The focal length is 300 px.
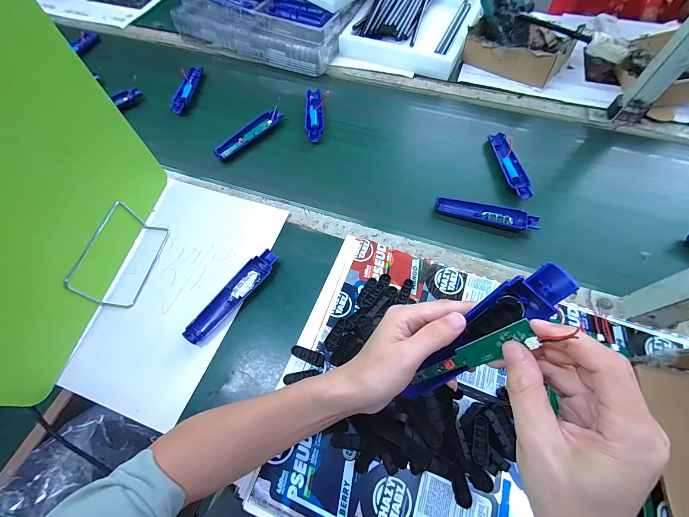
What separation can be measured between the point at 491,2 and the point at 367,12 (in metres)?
0.291

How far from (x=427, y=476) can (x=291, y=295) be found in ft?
0.953

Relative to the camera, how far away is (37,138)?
334mm

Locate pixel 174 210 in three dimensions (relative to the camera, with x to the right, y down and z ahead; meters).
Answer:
(-0.309, -0.088, 0.541)

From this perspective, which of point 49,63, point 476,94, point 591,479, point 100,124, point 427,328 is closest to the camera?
point 591,479

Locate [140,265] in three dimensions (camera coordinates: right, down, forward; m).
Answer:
(-0.339, 0.011, 0.493)

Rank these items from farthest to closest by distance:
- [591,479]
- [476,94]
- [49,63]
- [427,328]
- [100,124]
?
1. [476,94]
2. [100,124]
3. [49,63]
4. [427,328]
5. [591,479]

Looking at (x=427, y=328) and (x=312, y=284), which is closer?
(x=427, y=328)

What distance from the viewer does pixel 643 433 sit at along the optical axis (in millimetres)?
152

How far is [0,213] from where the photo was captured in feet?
1.054

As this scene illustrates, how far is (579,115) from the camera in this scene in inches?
25.31

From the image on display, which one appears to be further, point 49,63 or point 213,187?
point 213,187

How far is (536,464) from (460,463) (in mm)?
186

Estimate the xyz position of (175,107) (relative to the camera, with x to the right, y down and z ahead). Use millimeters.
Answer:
(-386, -344, 677)

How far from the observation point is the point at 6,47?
28.8 cm

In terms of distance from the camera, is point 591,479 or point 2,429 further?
point 2,429

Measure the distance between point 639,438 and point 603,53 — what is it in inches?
32.06

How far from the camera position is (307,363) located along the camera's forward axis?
1.338ft

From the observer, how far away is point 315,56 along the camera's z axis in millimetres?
708

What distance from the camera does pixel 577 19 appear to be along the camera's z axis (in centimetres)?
75.4

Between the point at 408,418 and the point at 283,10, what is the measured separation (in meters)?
0.947

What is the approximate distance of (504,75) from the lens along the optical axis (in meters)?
0.689

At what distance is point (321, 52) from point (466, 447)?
32.35 inches
